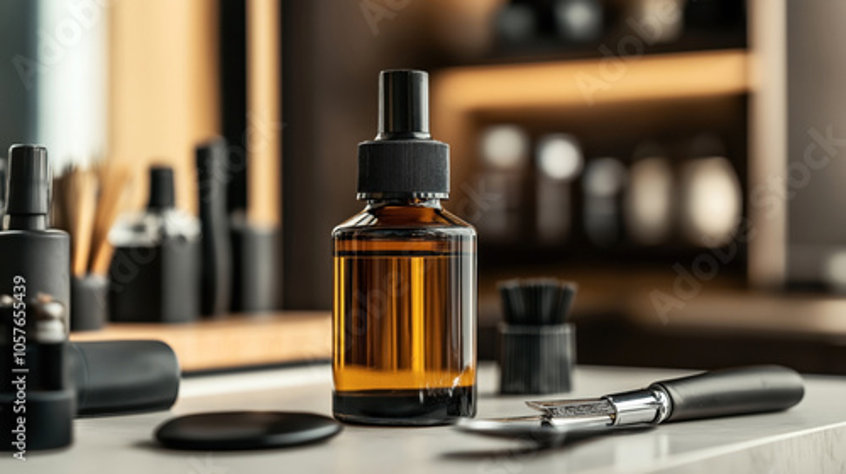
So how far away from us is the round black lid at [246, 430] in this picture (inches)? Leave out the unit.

18.0

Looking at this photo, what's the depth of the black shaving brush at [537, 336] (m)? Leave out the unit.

0.603

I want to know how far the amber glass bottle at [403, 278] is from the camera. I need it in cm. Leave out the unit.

50.2

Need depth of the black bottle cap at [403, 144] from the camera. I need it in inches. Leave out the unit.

20.0

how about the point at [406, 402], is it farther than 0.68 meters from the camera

No.

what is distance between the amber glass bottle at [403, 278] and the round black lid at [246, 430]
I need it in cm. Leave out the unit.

7.3

